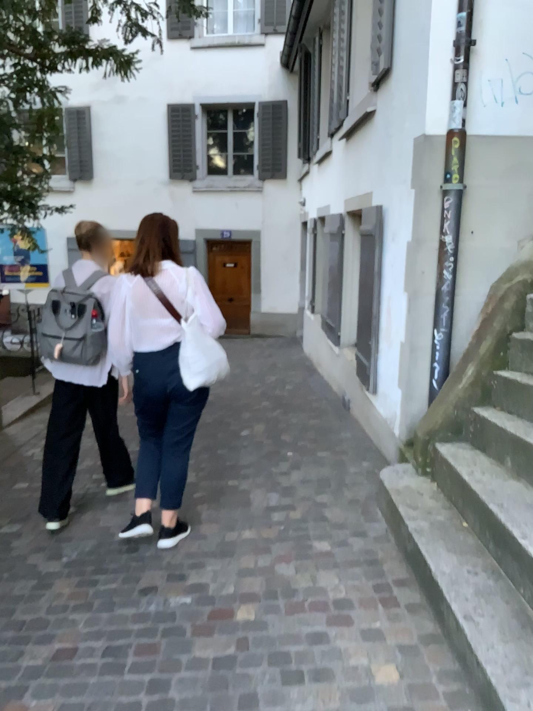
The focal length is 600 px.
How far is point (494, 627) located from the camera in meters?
2.07

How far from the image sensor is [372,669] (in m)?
2.09

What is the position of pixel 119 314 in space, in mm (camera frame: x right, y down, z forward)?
(-748, -173, 3055)

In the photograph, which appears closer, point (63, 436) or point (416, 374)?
point (63, 436)

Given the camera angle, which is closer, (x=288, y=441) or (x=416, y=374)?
(x=416, y=374)

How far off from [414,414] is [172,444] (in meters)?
1.68

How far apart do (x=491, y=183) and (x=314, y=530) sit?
2273 mm

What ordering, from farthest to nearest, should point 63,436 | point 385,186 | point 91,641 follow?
1. point 385,186
2. point 63,436
3. point 91,641

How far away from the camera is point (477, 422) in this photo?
10.9 feet

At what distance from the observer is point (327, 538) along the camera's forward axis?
3076 millimetres

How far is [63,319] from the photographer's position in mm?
3174

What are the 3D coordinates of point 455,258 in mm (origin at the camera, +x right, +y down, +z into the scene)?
(1126, -530, 3537)

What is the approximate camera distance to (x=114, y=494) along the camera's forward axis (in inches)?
149

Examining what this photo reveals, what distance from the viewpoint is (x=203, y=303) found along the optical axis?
9.30 ft

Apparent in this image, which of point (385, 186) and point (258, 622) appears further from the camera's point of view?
point (385, 186)

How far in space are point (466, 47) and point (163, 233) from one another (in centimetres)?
206

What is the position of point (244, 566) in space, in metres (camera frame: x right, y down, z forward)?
(-0.10, 1.04, 2.83)

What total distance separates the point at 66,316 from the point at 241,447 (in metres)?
2.02

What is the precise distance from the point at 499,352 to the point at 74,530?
2535mm

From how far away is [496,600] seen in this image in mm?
2221

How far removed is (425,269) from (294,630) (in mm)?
2383

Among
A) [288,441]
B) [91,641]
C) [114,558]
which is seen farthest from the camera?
[288,441]

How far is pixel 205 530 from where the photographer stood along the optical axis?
127 inches
